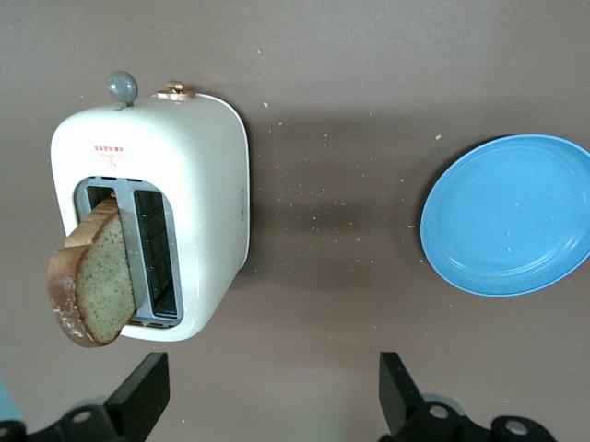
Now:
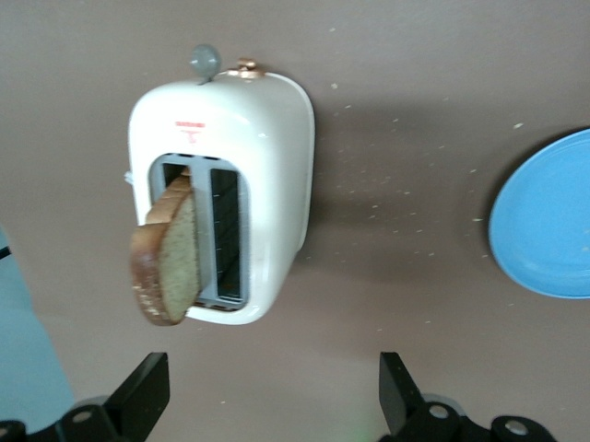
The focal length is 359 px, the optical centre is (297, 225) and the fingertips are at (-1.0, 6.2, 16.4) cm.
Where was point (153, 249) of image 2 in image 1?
[72, 271]
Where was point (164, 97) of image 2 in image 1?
[82, 122]
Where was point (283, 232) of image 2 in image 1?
[216, 248]
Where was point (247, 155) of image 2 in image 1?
[169, 175]
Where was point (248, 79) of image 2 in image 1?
[177, 101]
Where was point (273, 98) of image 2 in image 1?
[197, 120]
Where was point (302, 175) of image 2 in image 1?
[238, 191]
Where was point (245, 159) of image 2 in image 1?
[167, 180]
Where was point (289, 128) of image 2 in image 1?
[218, 147]
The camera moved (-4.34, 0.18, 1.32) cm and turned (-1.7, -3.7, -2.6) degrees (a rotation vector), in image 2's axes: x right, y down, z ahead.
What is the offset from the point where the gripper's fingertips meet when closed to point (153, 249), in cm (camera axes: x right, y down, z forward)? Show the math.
Match in image 1: (72, 271)
Lens distortion: small
Without the rotation = (72, 271) rotated by (1.7, 3.7, 2.6) degrees = (102, 249)
Parallax in x = 102 − 153 = -51 px
Pixels from centre = 102 − 297 = -195 px
Depth = (focal length × move right − pixels from centre × move ahead) ÷ parallax = (359 × (-4.34) − (-195) × 1.32) ÷ (-51) = (-1558.06 − (-257.4)) ÷ (-51) = -1300.66 ÷ (-51) = 25.5 cm
Right of the camera ≈ -10.4 cm
Down from the camera ≈ 1.7 cm
Offset = (right, down, depth) − fingertips = (-10.4, 1.7, 25.5) − (-1.0, 6.2, 16.4) = (-9.4, -4.5, 9.1) cm
Between the fingers? no
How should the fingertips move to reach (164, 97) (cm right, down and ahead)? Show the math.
Match in image 1: (82, 122)
Lens distortion: small
Without the rotation = (82, 122) rotated by (1.7, 3.7, 2.6) degrees = (115, 105)
Parallax in x = 115 − 164 = -49 px
Pixels from centre = 115 − 297 = -182 px
Depth = (focal length × move right − pixels from centre × move ahead) ÷ parallax = (359 × (-4.34) − (-182) × 1.32) ÷ (-49) = (-1558.06 − (-240.24)) ÷ (-49) = -1317.82 ÷ (-49) = 26.9 cm
Right of the camera ≈ -10.1 cm
Down from the camera ≈ -9.7 cm
Offset = (right, down, depth) − fingertips = (-10.1, -9.7, 26.9) − (-1.0, 6.2, 16.4) = (-9.1, -15.9, 10.5) cm
Between the fingers? no
